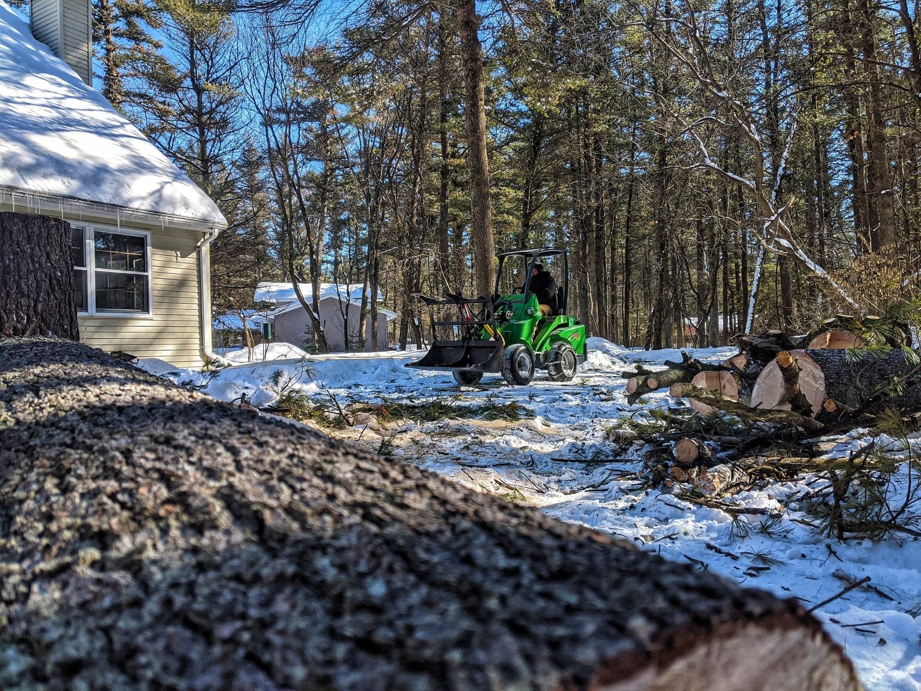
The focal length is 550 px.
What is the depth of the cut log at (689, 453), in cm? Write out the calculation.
Edges: (673, 451), (711, 451)
Real size ≈ 25.3 cm
Apparent size = 711 - 673 = 38 px
Depth = focal length * real size / apparent size = 550 * 25.3 / 38 = 366.2 cm
